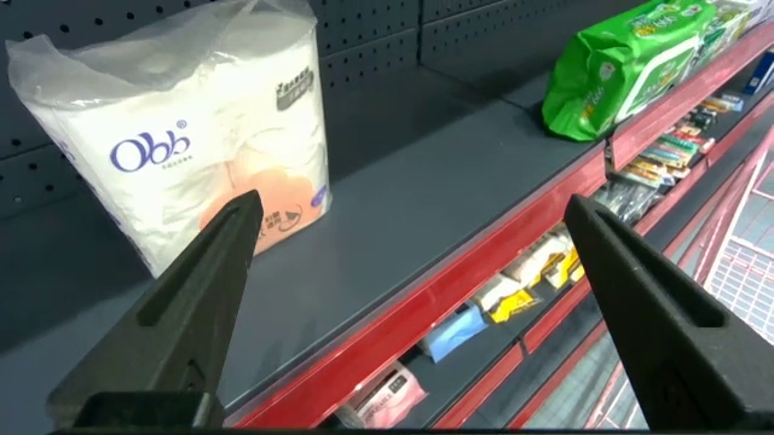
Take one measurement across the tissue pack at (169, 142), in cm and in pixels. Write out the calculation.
Actual size: about 15.8 cm
Edge pixels: (70, 161), (323, 113)
Size in the image = sqrt((323 - 70)^2 + (161 - 113)^2) = 258 px
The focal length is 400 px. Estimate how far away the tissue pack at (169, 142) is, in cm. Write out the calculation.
Depth = focal length * actual size / size in the image = 400 * 15.8 / 258 = 24.5 cm
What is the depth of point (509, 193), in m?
0.377
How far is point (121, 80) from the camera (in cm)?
20.4
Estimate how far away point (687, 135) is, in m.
1.127
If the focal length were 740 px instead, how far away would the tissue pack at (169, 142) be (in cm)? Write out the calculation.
Depth = focal length * actual size / size in the image = 740 * 15.8 / 258 = 45.3 cm
